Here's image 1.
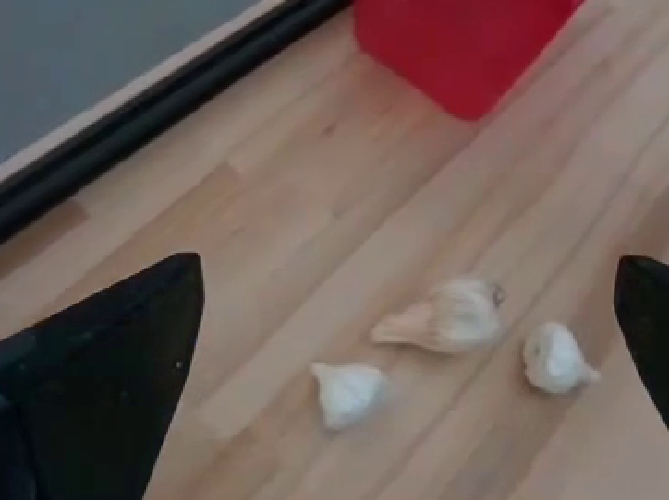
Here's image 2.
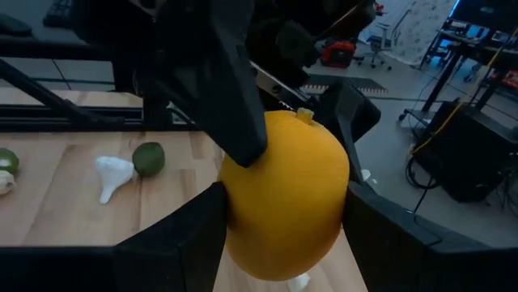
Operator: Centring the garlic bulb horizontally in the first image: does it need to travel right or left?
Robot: left
